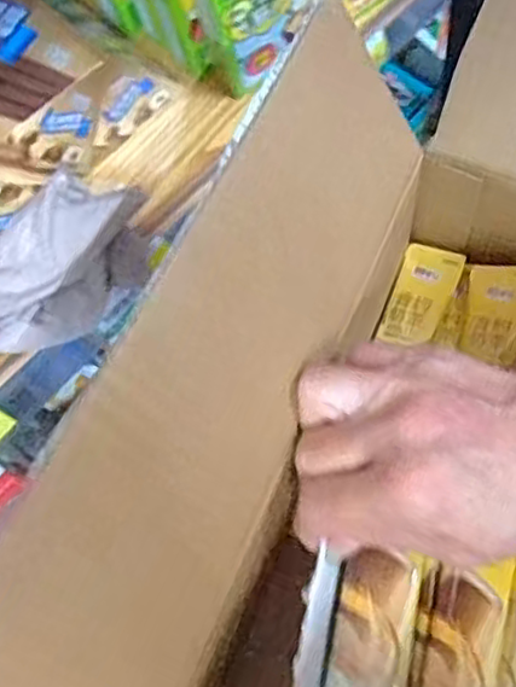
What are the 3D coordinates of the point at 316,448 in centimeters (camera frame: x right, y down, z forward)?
(2.4, 4.1, 32.3)

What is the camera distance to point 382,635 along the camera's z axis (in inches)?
13.42

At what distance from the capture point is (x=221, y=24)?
1.790 feet

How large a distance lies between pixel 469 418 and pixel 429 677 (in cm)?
12.0

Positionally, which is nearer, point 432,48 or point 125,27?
point 125,27

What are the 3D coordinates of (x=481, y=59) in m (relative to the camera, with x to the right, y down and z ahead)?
(0.111, -0.141, 0.373)

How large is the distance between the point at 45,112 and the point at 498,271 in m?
0.32

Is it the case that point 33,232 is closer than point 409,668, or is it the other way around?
point 409,668

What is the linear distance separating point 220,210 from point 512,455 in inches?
5.70

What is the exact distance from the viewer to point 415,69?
2.881 feet

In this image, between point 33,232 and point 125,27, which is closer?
point 33,232

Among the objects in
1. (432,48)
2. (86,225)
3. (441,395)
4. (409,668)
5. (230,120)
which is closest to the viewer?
(441,395)

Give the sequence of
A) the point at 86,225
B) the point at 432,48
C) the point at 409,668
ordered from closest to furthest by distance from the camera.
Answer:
1. the point at 409,668
2. the point at 86,225
3. the point at 432,48

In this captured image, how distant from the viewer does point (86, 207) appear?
54.0 centimetres

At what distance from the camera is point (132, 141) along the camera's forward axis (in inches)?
24.53

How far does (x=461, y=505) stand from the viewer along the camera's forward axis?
0.29 metres

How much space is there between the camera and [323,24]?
1.068 feet

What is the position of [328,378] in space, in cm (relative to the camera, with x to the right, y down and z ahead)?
(2.9, 1.4, 32.1)

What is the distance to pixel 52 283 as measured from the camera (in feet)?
1.78

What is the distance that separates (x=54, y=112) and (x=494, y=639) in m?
0.42

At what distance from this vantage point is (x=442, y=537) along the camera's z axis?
296 millimetres

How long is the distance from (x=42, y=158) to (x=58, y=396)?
29.1cm

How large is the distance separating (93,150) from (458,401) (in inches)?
15.63
